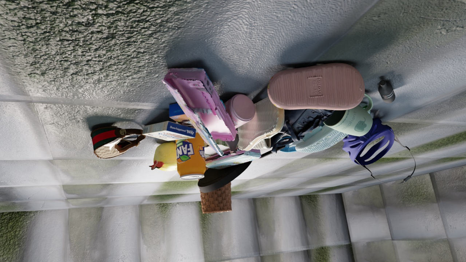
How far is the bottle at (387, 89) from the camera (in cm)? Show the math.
Edge pixels: (381, 79), (392, 102)
True size across the view ≈ 5.9 cm
Size in the image = √((392 − 381)² + (102 − 79)²) = 25 px
Focal length ≈ 330 px
Distance from the camera = focal length × true size ÷ size in the image = 330 × 5.9 ÷ 25 = 77.9 cm
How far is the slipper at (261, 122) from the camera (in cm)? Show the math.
Edge pixels: (271, 102), (239, 149)
True size across the view ≈ 13.6 cm
Size in the image = √((271 − 239)² + (149 − 102)²) = 57 px
Distance from the camera = focal length × true size ÷ size in the image = 330 × 13.6 ÷ 57 = 78.7 cm
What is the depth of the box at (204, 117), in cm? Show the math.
Edge pixels: (167, 72), (223, 155)
True size across the view ≈ 20.4 cm
Size in the image = √((223 − 167)² + (155 − 72)²) = 100 px
Distance from the camera = focal length × true size ÷ size in the image = 330 × 20.4 ÷ 100 = 67.3 cm
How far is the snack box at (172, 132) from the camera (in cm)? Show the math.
Edge pixels: (145, 125), (194, 137)
True size across the view ≈ 12.9 cm
Size in the image = √((194 − 145)² + (137 − 125)²) = 50 px
Distance from the camera = focal length × true size ÷ size in the image = 330 × 12.9 ÷ 50 = 85.1 cm
